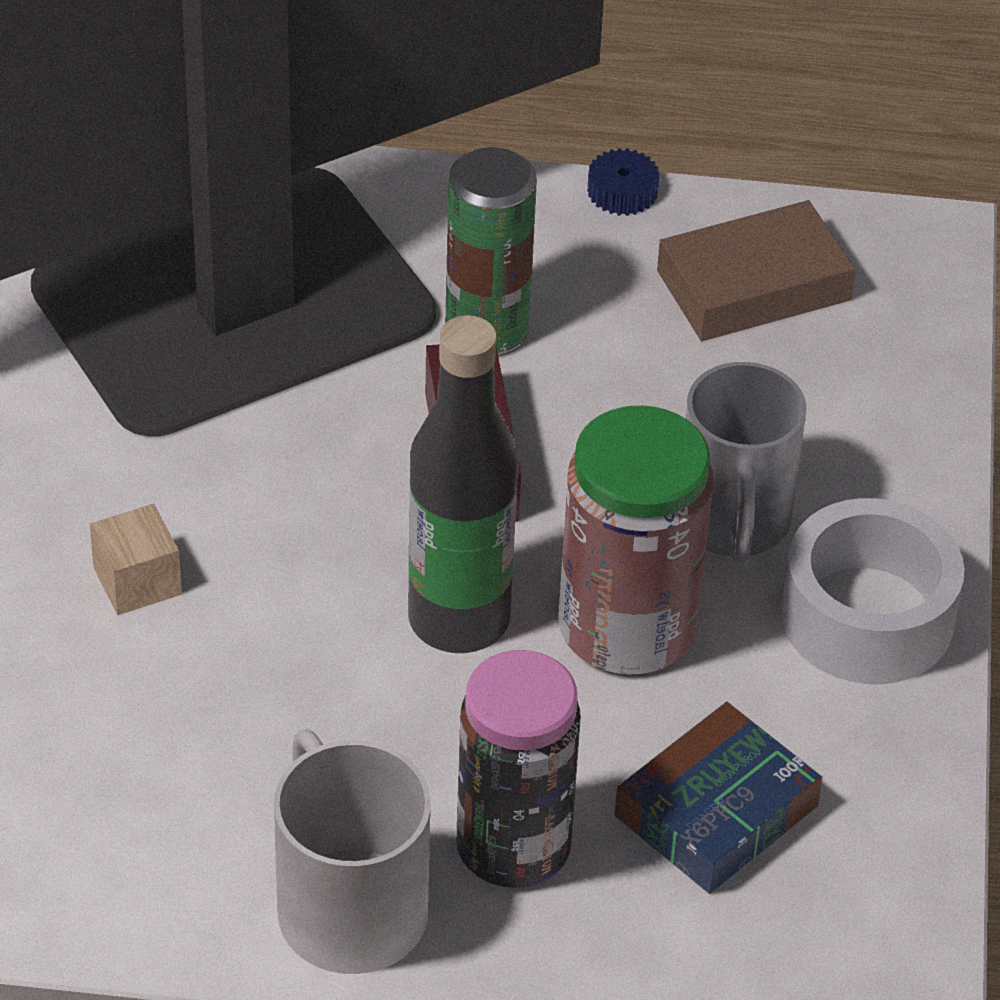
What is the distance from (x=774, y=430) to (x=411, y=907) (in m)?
0.404

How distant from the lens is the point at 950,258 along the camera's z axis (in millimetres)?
2223

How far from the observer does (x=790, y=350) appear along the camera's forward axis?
2.163 meters

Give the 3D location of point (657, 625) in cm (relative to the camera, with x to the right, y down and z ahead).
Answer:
(8.9, 7.1, 194.7)

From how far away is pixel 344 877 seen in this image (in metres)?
1.775

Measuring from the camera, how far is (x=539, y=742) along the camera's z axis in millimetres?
1784

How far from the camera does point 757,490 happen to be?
2.004 m

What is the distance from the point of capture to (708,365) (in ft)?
7.060

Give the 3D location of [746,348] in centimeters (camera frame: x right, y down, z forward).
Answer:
(15.5, -9.5, 216.3)

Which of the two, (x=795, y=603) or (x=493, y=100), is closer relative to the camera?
(x=795, y=603)

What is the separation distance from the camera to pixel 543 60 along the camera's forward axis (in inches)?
85.32

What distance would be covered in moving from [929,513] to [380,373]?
35.0 centimetres

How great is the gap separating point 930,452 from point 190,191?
1.569 ft

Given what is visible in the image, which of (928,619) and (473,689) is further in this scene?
(928,619)

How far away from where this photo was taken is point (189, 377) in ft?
6.949

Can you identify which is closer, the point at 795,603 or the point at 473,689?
the point at 473,689

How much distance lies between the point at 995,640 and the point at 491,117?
800 millimetres
